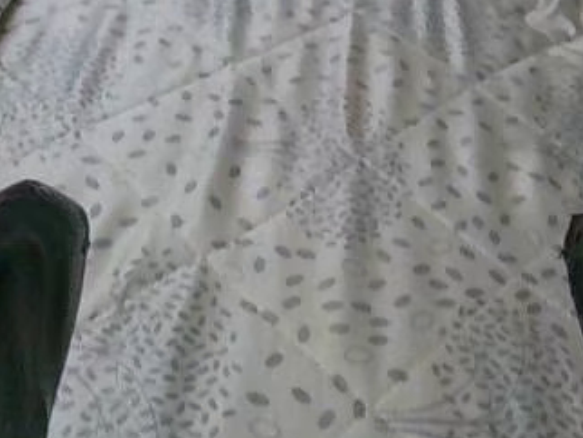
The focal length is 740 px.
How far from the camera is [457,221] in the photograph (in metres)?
0.36

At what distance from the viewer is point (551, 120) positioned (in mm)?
429

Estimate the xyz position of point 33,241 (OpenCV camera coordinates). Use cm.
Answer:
(-2.8, 0.2, 8.0)

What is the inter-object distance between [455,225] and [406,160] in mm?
47

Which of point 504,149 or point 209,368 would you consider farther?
point 504,149

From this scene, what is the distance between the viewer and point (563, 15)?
511 mm

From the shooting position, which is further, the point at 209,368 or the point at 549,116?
the point at 549,116

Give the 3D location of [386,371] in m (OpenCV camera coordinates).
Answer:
(0.038, 0.061, 0.300)

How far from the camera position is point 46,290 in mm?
84

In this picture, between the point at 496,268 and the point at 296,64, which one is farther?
the point at 296,64

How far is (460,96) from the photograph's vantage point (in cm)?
43.1

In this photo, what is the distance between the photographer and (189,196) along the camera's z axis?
0.35m

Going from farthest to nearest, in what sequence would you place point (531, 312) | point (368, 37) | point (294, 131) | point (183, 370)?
point (368, 37), point (294, 131), point (531, 312), point (183, 370)

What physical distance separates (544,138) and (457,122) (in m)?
0.05

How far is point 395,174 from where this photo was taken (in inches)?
14.91

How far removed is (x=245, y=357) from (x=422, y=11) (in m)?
0.29

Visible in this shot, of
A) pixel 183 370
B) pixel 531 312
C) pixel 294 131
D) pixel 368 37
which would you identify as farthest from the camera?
pixel 368 37

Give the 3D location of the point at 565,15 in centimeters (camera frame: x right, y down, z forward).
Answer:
(19.0, -14.1, 51.1)

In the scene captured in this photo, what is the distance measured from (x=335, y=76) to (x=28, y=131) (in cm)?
17.4

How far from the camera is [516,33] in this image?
48.7 cm

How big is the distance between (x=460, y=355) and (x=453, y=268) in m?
0.05

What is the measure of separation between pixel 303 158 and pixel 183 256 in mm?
89

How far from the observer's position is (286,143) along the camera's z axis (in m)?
0.38
